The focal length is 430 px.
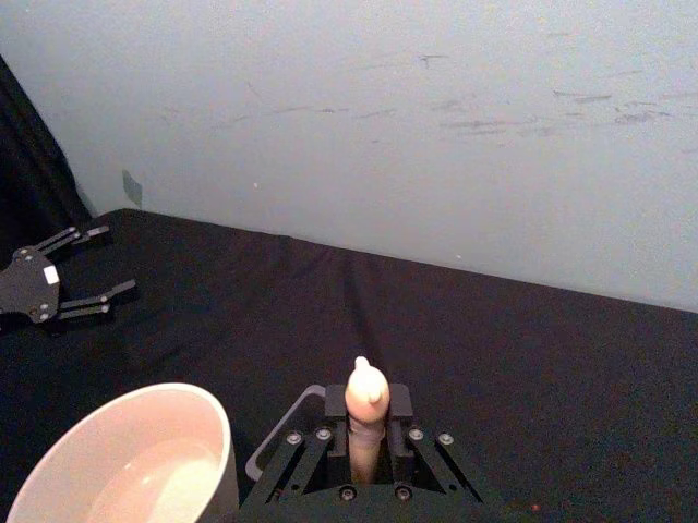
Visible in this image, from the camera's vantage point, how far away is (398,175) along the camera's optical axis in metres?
0.455

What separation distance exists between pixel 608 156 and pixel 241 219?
0.485 metres

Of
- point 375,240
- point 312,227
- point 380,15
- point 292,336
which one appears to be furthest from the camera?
point 312,227

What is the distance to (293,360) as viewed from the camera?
0.403 metres

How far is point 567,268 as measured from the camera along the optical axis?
409mm

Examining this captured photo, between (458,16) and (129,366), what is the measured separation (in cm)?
44.9

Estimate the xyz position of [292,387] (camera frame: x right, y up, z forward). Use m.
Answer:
(-0.047, -0.110, 0.375)

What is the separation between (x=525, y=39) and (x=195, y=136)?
0.447 metres

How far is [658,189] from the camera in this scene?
0.331 metres

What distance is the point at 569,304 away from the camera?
1.294 ft

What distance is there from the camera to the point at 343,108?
445mm

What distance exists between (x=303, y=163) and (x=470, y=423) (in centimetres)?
34.4

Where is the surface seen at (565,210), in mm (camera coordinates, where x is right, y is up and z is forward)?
(194, 45, 379)

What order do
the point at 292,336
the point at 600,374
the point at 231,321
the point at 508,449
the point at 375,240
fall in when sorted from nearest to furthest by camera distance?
the point at 508,449 < the point at 600,374 < the point at 292,336 < the point at 231,321 < the point at 375,240

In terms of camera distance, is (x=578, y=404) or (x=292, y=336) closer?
(x=578, y=404)

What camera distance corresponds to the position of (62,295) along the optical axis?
347mm

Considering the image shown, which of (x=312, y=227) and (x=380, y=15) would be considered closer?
(x=380, y=15)

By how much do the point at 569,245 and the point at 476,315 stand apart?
0.352ft

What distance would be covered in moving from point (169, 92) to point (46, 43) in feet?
0.902

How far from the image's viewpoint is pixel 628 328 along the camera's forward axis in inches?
14.13

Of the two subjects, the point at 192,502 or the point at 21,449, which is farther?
the point at 21,449

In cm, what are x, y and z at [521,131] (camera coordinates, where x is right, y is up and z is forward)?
(14.8, 11.1, 36.2)

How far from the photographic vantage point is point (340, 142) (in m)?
0.471
